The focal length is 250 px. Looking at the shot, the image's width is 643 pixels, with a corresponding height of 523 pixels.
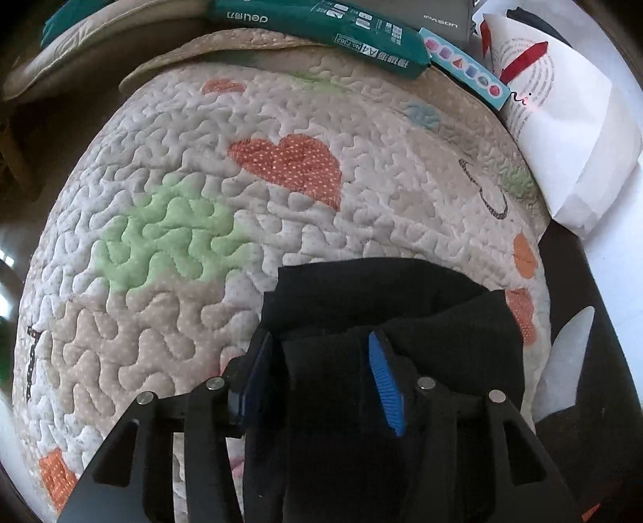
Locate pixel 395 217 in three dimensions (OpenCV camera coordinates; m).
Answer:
(0.058, -0.040, 0.181)

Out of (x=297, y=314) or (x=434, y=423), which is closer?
(x=434, y=423)

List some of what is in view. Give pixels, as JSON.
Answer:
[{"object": "green paper pack", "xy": [321, 28]}, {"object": "colourful box", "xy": [466, 72]}]

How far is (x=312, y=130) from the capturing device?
7.87 inches

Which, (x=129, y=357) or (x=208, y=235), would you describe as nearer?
(x=129, y=357)

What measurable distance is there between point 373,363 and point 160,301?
0.11 metres

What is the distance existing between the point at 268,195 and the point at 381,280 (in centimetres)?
9.2

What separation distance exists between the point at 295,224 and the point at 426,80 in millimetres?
336

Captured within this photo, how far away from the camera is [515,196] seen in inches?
14.66

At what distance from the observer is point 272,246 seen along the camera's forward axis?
0.494 feet

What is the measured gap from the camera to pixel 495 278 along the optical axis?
225mm

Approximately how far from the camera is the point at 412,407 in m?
0.07

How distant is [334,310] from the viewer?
13.0 cm

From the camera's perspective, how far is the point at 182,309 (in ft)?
0.39

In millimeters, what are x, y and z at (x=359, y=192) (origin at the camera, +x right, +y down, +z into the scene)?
(32, -63, 192)

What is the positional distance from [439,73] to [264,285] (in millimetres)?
423

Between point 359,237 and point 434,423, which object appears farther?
point 359,237

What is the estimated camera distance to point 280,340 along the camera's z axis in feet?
0.38
